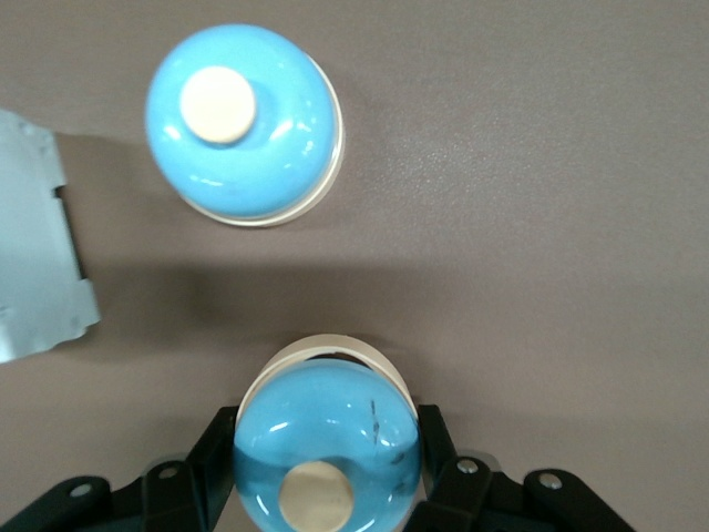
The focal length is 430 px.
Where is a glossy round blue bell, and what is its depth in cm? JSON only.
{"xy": [245, 115], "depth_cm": 11.4}
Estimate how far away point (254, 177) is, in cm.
12.3
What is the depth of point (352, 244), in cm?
15.7
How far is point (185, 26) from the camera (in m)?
0.150
